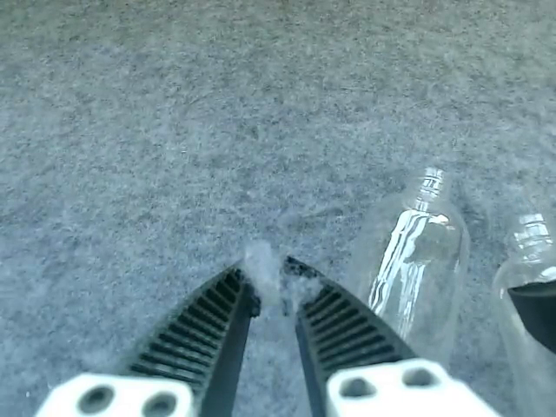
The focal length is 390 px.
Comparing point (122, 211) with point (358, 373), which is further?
point (122, 211)

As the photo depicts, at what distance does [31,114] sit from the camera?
21.9 centimetres

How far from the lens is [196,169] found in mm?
196

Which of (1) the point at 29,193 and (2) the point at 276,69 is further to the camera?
(2) the point at 276,69

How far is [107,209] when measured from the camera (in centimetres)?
18.6

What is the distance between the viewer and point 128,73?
9.15 inches

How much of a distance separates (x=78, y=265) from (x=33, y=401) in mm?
54

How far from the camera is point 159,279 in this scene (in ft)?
0.55

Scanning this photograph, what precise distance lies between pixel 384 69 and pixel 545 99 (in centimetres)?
8.6

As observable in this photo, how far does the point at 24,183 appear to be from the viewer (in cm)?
19.5

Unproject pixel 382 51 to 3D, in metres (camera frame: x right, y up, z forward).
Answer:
(0.063, 0.094, 0.234)

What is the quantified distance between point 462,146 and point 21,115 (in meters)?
0.24

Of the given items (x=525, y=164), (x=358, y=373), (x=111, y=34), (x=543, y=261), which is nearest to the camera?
(x=358, y=373)

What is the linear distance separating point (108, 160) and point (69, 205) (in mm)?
29

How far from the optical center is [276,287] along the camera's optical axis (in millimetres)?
116

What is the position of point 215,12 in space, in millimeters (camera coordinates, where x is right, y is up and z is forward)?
(-41, 129, 259)

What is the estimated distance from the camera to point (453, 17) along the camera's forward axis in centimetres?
24.7

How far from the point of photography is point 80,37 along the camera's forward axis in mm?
250

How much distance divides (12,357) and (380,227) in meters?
0.16

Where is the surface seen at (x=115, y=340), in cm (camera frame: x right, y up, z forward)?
(-6.4, -5.1, 15.5)

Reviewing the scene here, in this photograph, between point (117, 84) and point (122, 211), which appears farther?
point (117, 84)

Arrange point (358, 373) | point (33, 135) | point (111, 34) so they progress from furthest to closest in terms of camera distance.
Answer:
point (111, 34) → point (33, 135) → point (358, 373)

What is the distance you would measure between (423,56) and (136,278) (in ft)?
0.65
